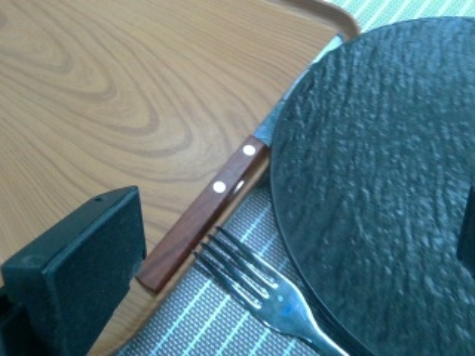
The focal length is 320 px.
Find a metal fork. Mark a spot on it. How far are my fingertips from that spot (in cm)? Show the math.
Where the fingertips would meet: pixel (295, 196), depth ≈ 11.2 cm
Metal fork: pixel (256, 285), depth ≈ 16.5 cm
Forward = object depth - fingertip depth = 16.5 - 11.2 = 5.3 cm
Right of the fingertips ≈ -1.6 cm
Down from the fingertips ≈ 4.9 cm
Total distance = √(forward² + right² + down²) = √(5.3² + (-1.6)² + 4.9²) = 7.4 cm
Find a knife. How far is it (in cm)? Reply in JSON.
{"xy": [247, 162], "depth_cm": 18.2}
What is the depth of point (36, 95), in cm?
22.8
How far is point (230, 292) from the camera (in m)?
0.165
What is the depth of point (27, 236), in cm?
18.4
